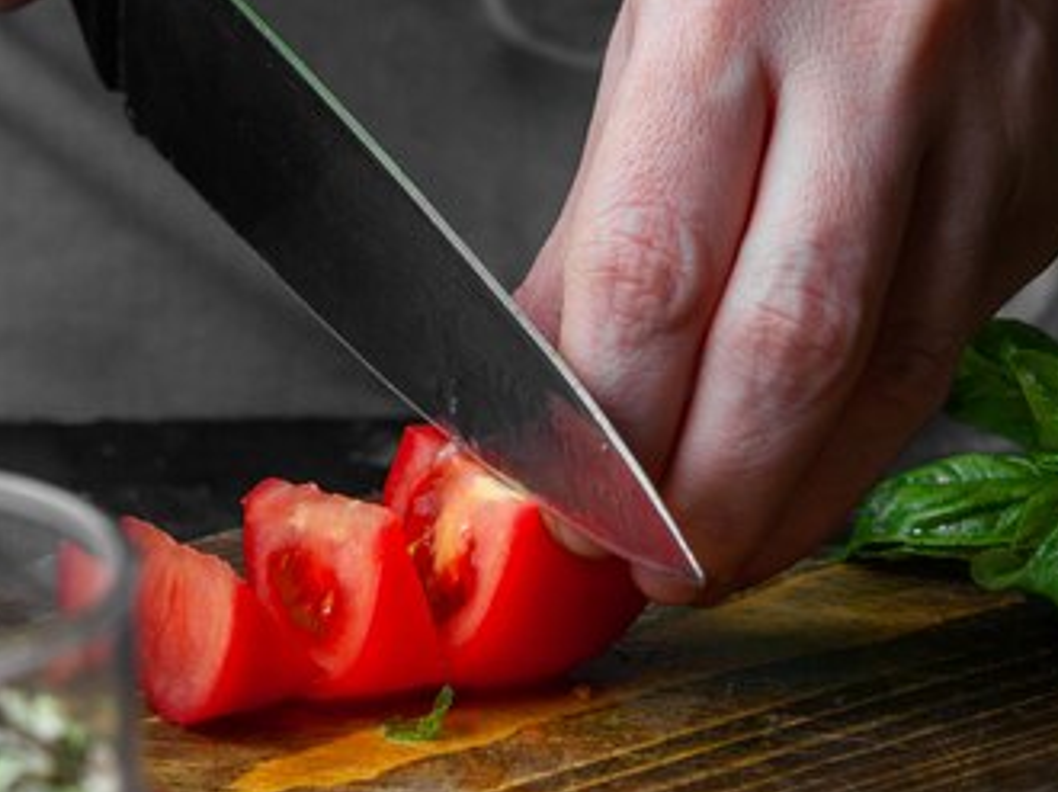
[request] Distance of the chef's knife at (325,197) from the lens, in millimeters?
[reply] 848
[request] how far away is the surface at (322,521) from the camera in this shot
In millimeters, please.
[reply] 880
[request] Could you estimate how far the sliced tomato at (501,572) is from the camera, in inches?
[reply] 33.4
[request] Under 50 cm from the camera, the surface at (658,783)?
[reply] Nope
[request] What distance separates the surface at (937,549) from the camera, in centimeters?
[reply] 90.7
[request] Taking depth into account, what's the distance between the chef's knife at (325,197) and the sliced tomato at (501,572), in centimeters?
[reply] 7.5
